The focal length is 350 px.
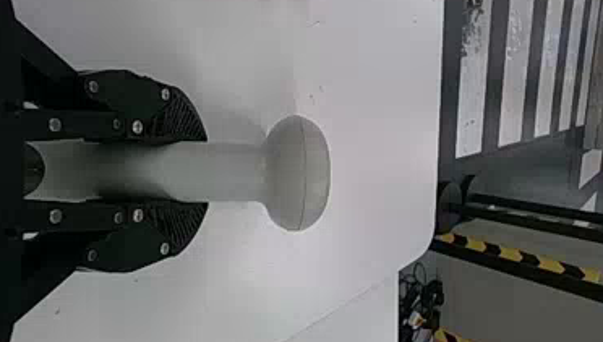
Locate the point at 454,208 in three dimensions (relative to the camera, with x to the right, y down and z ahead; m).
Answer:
(0.916, 0.223, 2.060)

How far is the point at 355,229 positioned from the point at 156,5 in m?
0.256

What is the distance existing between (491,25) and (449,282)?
1707 mm

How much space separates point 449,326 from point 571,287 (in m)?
1.284

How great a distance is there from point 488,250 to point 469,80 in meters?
1.039

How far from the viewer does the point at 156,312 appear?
22.8 centimetres

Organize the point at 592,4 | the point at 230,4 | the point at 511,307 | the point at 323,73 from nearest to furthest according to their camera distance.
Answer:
1. the point at 230,4
2. the point at 323,73
3. the point at 511,307
4. the point at 592,4

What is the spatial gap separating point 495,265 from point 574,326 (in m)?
0.930

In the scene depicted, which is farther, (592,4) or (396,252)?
(592,4)

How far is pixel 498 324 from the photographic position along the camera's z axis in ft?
6.305

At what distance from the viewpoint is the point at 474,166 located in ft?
7.771

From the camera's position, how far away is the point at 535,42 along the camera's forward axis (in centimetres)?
291.9

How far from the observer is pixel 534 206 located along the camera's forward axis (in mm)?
2081

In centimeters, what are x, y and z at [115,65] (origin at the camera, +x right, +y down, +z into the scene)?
(-10.0, -5.7, 19.4)

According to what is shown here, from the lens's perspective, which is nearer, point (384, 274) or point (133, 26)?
point (133, 26)

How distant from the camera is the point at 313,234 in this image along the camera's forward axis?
1.034 ft

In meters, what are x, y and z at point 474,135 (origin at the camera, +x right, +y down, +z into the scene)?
(1.159, -0.240, 2.301)

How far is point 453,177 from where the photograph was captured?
7.141ft

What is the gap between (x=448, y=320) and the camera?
7.026ft

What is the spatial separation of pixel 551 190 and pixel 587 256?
2.659 m

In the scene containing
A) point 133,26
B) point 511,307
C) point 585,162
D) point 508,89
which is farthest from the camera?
point 585,162

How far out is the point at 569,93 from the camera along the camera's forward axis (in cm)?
394.3

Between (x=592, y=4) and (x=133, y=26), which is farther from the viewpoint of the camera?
(x=592, y=4)
